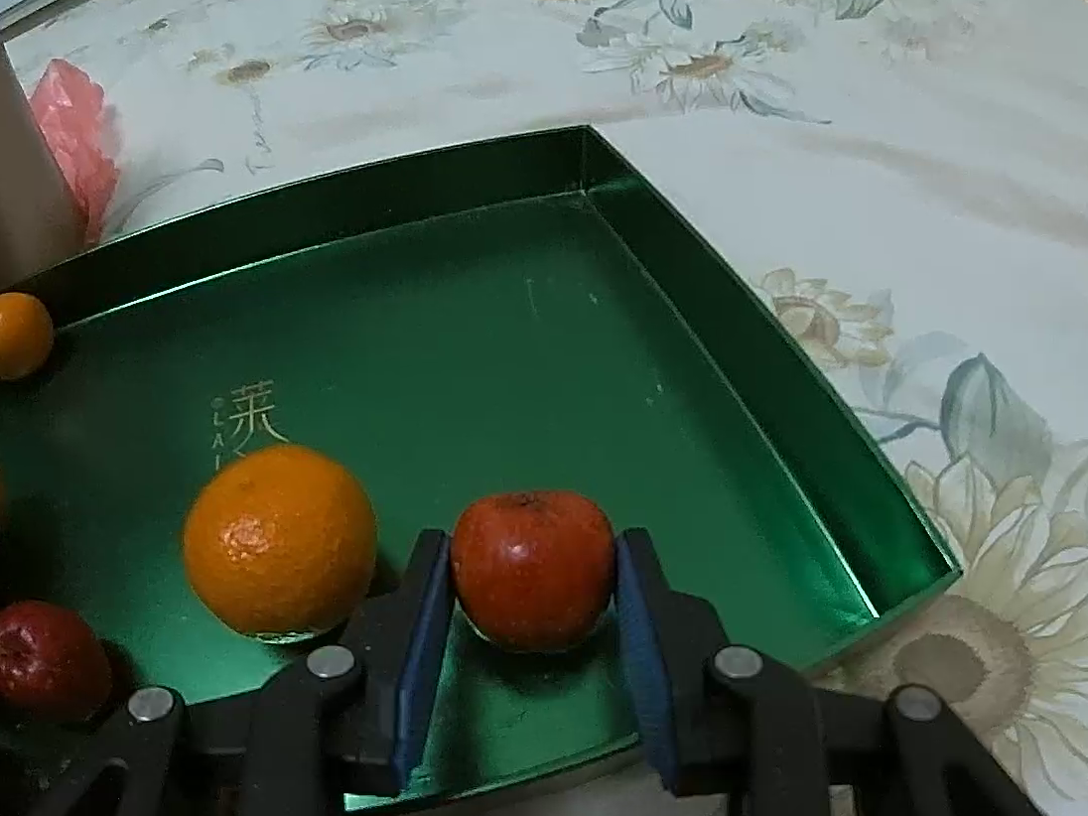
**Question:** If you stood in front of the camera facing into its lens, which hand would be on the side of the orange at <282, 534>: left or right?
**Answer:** Right

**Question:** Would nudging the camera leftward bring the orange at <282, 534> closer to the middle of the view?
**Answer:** Yes

